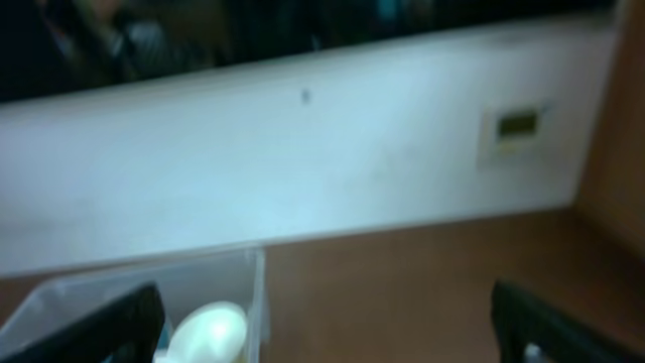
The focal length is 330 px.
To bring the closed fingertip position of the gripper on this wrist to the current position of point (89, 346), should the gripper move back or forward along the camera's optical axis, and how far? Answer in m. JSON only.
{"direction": "back", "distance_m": 0.025}

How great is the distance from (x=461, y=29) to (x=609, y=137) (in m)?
0.360

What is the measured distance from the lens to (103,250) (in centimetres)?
77.9

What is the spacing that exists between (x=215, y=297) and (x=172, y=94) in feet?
1.268

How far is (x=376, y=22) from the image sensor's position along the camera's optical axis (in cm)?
55.8

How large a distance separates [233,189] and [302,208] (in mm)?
159

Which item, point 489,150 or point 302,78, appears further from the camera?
point 489,150

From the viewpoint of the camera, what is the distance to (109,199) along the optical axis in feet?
2.358

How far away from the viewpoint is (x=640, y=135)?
56.0 centimetres

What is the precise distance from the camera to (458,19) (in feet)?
1.819

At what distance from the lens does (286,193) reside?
71.9 centimetres

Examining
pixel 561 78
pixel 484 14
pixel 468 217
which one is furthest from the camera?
pixel 468 217

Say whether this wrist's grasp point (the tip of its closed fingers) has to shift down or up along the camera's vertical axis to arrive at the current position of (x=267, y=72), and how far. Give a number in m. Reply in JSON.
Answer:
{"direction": "up", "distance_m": 0.231}

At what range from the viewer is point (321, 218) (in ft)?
2.473

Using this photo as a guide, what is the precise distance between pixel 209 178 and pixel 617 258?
797 millimetres

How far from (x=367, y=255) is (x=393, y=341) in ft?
0.654

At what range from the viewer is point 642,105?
1.796 feet

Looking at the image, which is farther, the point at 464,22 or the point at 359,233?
the point at 359,233

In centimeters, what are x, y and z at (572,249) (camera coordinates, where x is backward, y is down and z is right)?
(-62.0, 13.3, 48.5)

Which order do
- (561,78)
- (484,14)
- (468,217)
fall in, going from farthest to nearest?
(468,217), (561,78), (484,14)

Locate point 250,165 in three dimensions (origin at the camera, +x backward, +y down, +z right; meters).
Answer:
(-0.685, -0.030, -0.145)

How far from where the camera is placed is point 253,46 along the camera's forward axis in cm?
57.7

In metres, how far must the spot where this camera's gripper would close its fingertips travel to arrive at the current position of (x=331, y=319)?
0.512

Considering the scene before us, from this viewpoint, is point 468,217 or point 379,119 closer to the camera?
point 379,119

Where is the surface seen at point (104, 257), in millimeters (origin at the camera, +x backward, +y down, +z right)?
(-788, 188, -523)

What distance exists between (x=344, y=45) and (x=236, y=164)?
0.317m

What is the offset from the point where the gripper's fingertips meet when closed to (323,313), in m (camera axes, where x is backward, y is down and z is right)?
(-0.484, 0.201, 0.006)
